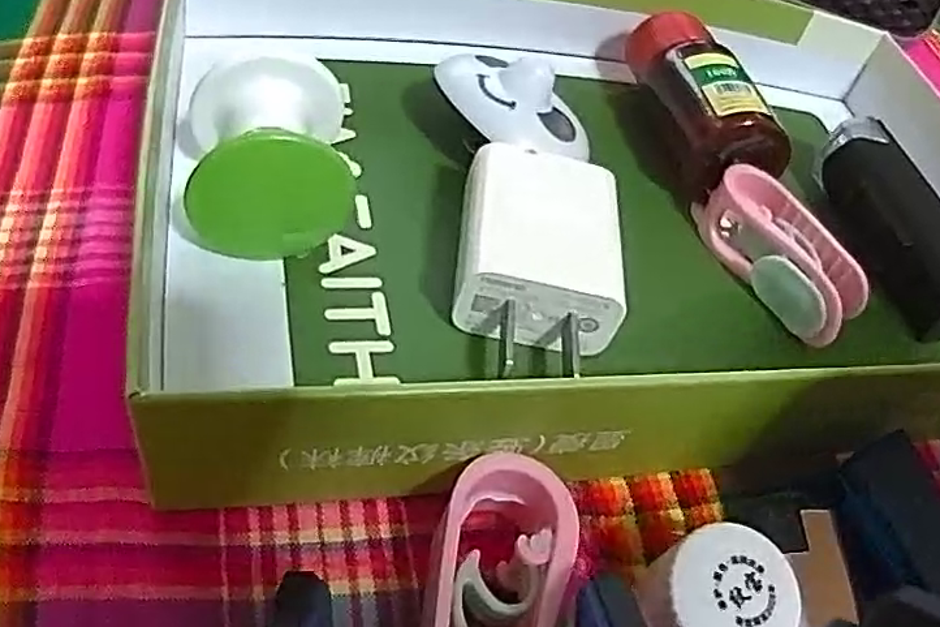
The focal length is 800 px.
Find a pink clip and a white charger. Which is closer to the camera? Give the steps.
Pink clip: pixel (749, 220), depth ≈ 18.0 cm
White charger: pixel (539, 257), depth ≈ 15.1 cm
Compare the depths: 15.1 < 18.0
Closer to the camera: white charger
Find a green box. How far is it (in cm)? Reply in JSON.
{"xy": [301, 403], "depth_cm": 10.8}
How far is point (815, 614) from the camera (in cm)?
13.4
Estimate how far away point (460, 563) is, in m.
0.13
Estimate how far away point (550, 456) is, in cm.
13.6
